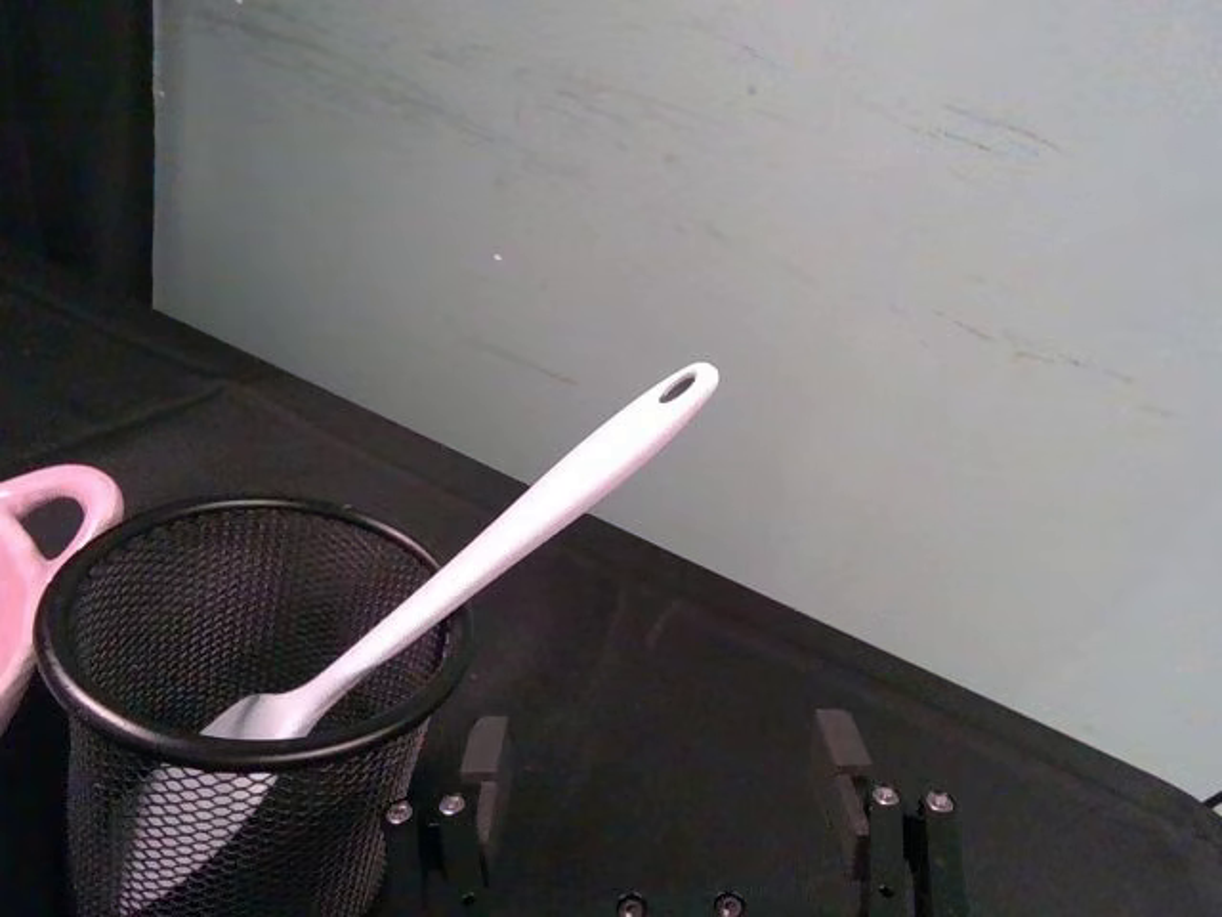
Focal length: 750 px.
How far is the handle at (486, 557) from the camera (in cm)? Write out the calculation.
Actual size ≈ 13.0 cm
Endpoints: (317, 697), (715, 369)
Size in the image = √((715 − 317)² + (697 − 369)²) = 516 px
Distance = focal length × actual size / size in the image = 750 × 13.0 / 516 = 18.9 cm
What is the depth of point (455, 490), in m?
0.419
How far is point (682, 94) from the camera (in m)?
0.633
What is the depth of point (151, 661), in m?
0.196
